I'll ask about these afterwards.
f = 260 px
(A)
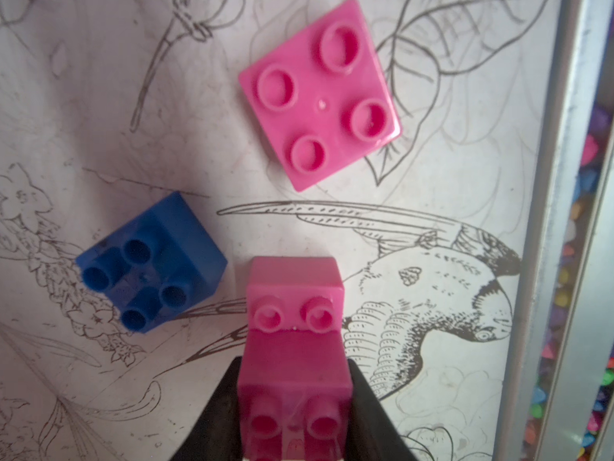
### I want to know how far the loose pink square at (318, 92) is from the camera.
6.4 centimeters

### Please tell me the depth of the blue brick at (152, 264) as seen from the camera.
7.7 centimeters

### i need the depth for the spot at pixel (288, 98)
6.2 centimeters

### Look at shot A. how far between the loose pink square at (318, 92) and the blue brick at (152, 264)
6.5 centimeters

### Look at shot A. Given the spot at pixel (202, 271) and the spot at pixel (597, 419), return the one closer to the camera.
The spot at pixel (202, 271)

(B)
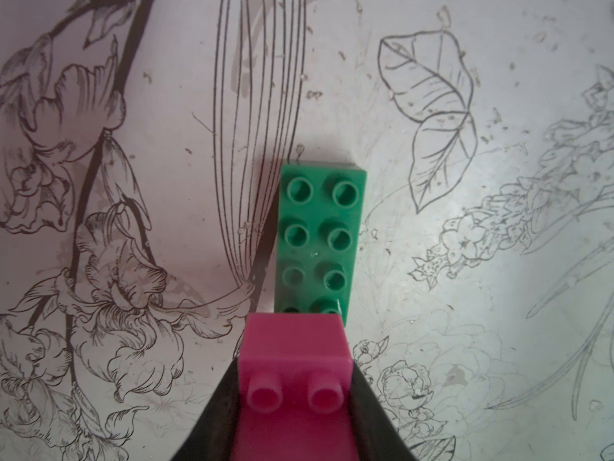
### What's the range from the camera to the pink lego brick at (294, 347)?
7.6 centimeters

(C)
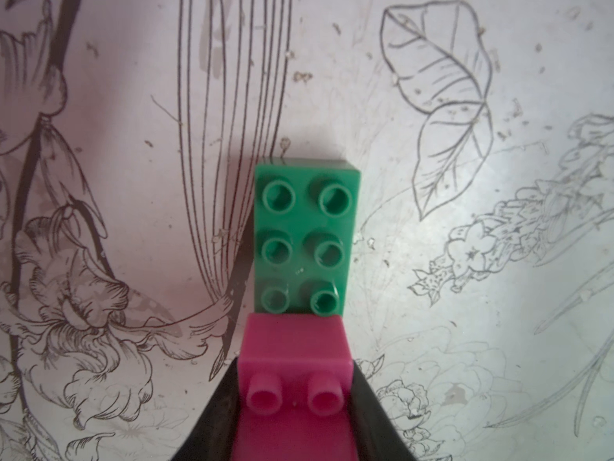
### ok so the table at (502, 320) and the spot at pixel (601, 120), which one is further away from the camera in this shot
The table at (502, 320)

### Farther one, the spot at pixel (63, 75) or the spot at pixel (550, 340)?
The spot at pixel (550, 340)

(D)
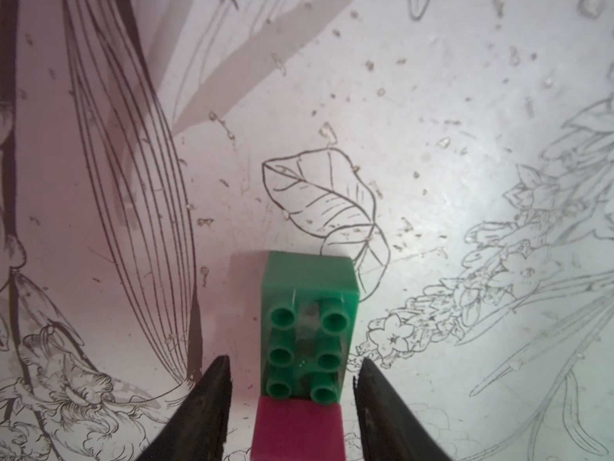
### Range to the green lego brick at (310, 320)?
8.7 centimeters

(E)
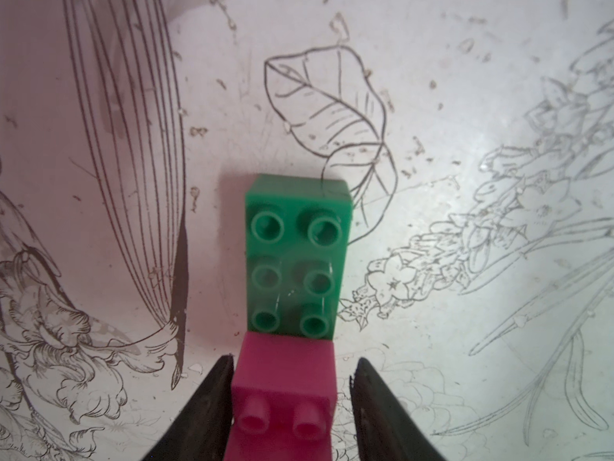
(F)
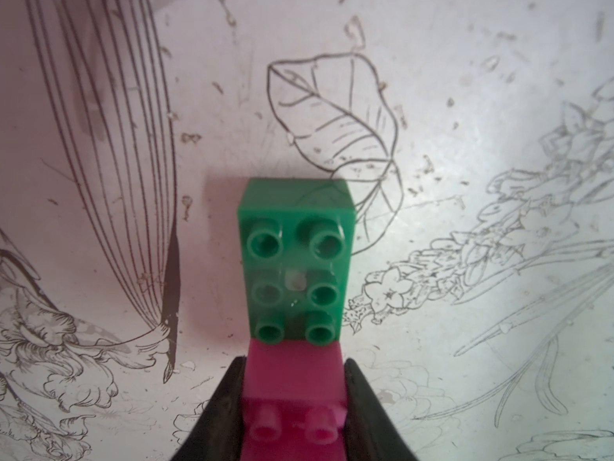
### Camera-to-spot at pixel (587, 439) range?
16.5 centimeters

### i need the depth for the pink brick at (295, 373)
8.7 centimeters

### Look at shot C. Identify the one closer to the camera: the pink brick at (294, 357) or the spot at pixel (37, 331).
The pink brick at (294, 357)

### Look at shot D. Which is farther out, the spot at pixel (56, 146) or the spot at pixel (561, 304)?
The spot at pixel (561, 304)

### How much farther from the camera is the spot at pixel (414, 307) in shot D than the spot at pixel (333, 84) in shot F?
3.9 centimeters

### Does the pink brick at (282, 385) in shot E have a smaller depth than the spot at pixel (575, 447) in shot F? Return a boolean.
True

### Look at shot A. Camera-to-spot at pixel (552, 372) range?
12.8 centimeters

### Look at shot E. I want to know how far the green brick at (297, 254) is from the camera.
8.3 centimeters

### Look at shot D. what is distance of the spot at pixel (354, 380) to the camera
12.7 centimeters

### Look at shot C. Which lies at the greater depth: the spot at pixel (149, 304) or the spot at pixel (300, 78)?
The spot at pixel (149, 304)

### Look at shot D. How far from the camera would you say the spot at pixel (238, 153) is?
8.6 centimeters

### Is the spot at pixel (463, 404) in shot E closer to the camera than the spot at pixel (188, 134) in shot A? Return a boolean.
False

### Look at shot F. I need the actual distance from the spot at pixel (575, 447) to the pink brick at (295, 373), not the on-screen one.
20.0 centimeters

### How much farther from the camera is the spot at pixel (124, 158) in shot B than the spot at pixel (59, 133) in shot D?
3.0 centimeters

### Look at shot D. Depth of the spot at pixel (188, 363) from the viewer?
12.8 centimeters

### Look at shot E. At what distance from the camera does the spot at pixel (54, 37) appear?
7.7 centimeters

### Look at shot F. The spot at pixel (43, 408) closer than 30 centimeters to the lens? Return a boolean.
True

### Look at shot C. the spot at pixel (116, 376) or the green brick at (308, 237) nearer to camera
The green brick at (308, 237)

